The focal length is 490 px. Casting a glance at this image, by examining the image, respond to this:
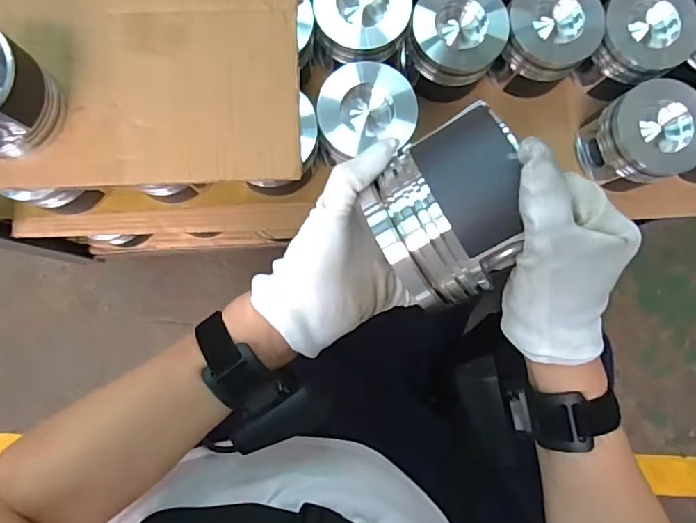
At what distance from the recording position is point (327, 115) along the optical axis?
0.543 meters

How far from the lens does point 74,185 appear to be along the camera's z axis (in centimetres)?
52.0

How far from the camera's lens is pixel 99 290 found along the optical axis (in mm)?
960

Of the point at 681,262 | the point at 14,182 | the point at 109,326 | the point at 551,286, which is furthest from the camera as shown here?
the point at 681,262

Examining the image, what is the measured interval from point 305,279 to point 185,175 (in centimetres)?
28.2

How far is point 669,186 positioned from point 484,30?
0.329 m

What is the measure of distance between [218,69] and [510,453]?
47.1 centimetres

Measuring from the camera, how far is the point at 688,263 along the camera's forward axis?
41.59 inches

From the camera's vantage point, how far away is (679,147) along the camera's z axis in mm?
576

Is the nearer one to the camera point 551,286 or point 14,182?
point 551,286

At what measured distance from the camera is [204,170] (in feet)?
1.727

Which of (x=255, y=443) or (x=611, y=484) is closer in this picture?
(x=611, y=484)

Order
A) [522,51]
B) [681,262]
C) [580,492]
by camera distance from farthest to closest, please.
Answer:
[681,262] → [522,51] → [580,492]

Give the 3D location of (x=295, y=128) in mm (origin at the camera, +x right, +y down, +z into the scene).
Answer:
(-59, -147, 533)

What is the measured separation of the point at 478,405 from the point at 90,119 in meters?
0.484

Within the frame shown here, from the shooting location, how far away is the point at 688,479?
3.364 ft

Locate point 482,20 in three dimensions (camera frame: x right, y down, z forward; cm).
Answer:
(15.8, -28.4, 57.1)

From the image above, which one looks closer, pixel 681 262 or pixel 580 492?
pixel 580 492

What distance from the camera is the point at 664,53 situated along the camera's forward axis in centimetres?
58.6

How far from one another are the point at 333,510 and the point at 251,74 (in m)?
0.435

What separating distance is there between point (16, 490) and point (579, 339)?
337 mm

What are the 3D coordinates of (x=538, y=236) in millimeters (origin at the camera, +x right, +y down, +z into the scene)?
(103, -14, 270)

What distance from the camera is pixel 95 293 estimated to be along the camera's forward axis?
970 mm
